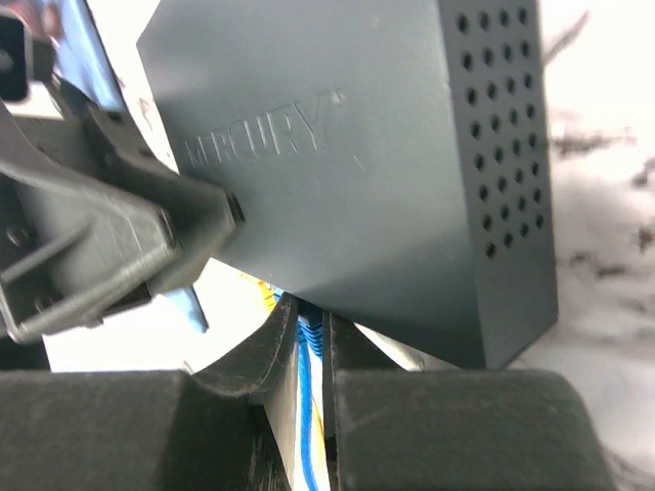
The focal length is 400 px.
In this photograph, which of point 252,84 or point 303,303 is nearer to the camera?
point 252,84

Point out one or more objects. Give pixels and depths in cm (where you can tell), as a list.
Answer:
- blue cable (307,430)
- switch (348,153): 8.0 cm

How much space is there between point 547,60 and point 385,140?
31mm

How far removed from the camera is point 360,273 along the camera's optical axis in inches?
3.68

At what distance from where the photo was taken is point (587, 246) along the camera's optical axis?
0.242 feet

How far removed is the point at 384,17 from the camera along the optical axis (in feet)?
0.20

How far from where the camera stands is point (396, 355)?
0.14 meters

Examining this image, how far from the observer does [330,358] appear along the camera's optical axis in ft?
0.29

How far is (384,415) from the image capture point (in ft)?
0.10

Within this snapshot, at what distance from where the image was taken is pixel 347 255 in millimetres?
95

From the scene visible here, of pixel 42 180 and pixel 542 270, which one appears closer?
pixel 542 270

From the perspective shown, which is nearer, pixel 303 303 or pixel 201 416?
pixel 201 416

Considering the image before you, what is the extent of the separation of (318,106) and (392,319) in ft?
0.16

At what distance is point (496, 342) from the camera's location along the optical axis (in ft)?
0.24

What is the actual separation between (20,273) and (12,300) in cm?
1.0

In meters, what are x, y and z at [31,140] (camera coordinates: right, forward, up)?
(-0.132, 0.175, 0.047)

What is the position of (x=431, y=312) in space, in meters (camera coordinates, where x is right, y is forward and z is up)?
(0.020, 0.079, -0.013)

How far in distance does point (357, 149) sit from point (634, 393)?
0.233 ft
